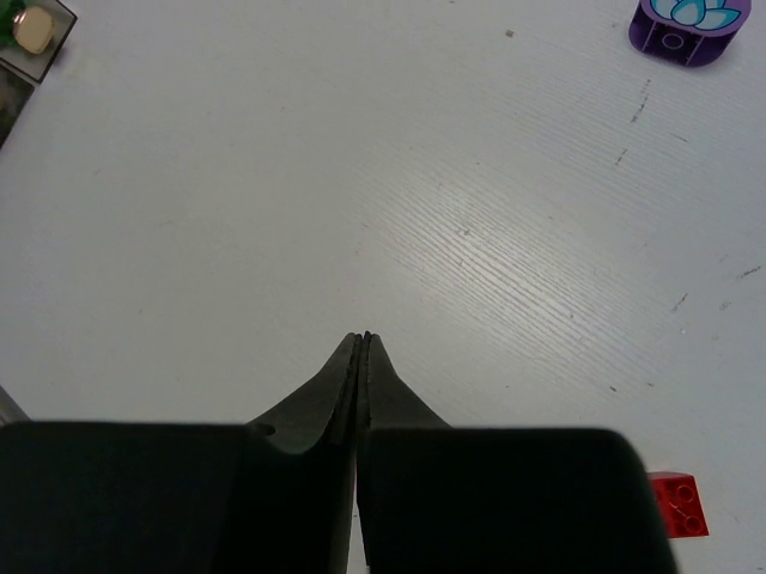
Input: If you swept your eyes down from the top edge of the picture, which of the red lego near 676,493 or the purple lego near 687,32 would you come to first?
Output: the purple lego
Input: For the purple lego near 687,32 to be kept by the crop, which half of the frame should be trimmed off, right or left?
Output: left
